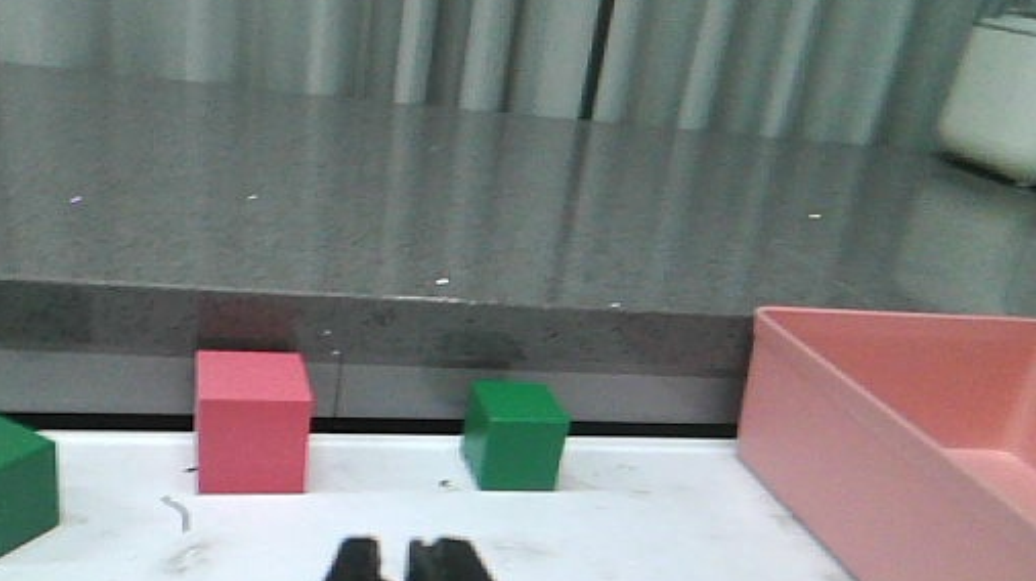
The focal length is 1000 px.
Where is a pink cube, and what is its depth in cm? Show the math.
Pixel: (254, 395)
Edges: (253, 352), (253, 492)
Apparent span = 492 - 352 = 140 px
Physical span ~ 8.0 cm
Distance from the camera = focal length * physical span / apparent span = 1000 * 8.0 / 140 = 57.1 cm
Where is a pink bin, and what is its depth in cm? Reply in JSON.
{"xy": [910, 436], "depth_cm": 50.6}
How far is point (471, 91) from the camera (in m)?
1.195
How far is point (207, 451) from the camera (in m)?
0.538
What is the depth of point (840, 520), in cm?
56.2
